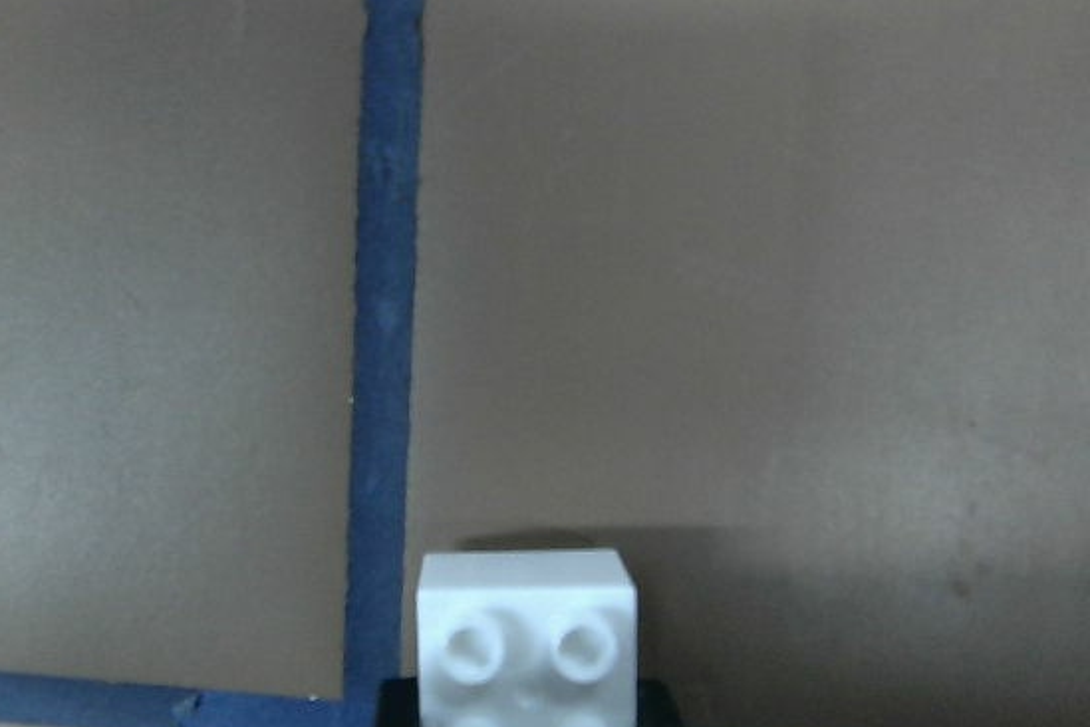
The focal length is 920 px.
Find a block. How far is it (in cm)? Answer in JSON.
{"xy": [527, 632], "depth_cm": 14.0}
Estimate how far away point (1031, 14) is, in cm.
14.7
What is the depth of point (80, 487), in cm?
16.8
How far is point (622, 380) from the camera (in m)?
0.16
